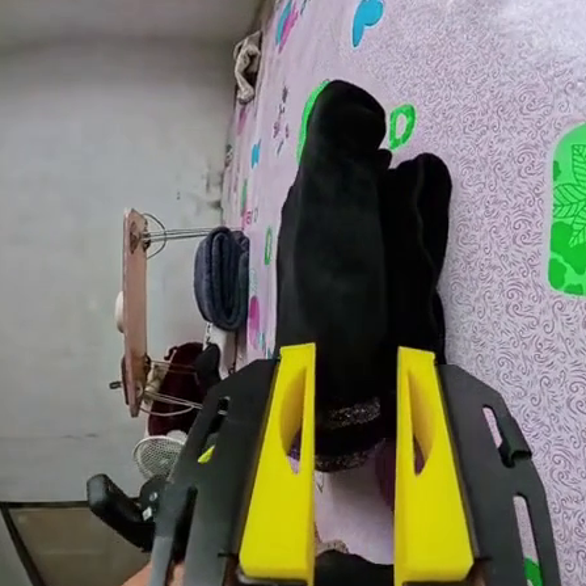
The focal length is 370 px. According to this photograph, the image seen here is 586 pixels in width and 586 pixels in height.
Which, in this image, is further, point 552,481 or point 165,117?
point 165,117

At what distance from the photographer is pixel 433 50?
1.231ft

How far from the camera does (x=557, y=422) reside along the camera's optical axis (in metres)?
0.20

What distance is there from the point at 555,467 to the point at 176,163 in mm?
2832

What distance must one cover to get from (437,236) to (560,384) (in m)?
0.17

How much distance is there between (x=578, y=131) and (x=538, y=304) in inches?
5.17

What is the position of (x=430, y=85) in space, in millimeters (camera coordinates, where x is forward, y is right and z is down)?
(377, 148, -246)

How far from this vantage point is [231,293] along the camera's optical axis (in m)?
1.49

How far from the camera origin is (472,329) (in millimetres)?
295

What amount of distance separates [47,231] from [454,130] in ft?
9.33

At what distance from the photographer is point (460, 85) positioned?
12.77 inches

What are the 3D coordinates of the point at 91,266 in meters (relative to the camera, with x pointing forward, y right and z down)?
(2.519, -1.468, -0.224)

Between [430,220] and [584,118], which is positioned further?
[430,220]

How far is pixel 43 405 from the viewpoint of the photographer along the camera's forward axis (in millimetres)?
2488

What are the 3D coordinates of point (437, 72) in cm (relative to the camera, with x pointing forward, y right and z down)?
(36.6, 15.2, -25.9)

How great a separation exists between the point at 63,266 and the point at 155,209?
0.79 m

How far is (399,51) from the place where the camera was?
0.45 metres

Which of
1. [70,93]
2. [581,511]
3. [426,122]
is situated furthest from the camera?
[70,93]

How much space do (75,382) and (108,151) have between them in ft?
5.54

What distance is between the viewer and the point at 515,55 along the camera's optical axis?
25.0cm

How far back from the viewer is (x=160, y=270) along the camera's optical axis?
8.751ft

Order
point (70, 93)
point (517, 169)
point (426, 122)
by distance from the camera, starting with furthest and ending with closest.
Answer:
point (70, 93), point (426, 122), point (517, 169)

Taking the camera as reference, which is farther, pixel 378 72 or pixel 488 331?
pixel 378 72
